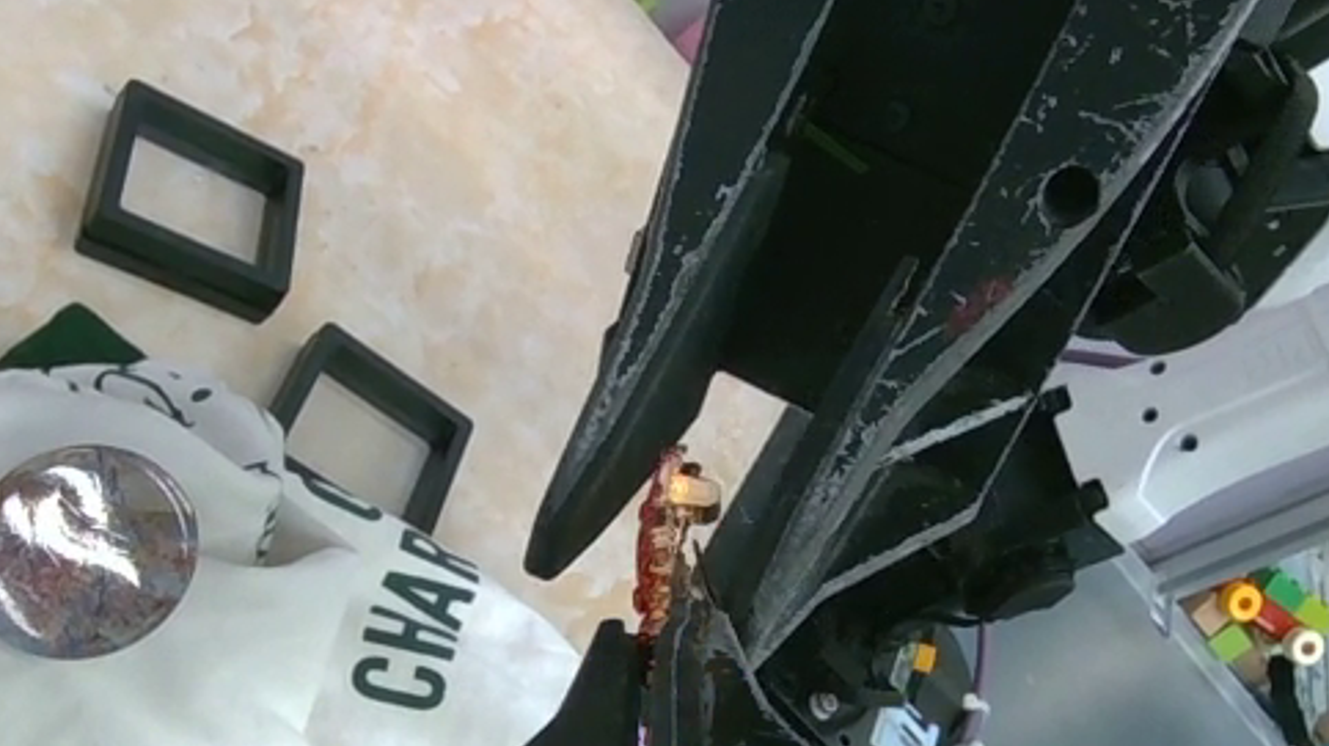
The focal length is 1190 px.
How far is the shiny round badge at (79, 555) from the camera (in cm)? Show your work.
Physical size ≈ 4.3 cm
Edges: (79, 447), (79, 659)
Apparent size = 659 - 447 = 212 px
Distance from the camera = focal length * physical size / apparent size = 1190 * 4.3 / 212 = 24.1 cm
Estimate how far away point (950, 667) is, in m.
0.66
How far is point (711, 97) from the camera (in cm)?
17.2
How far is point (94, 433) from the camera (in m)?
0.24
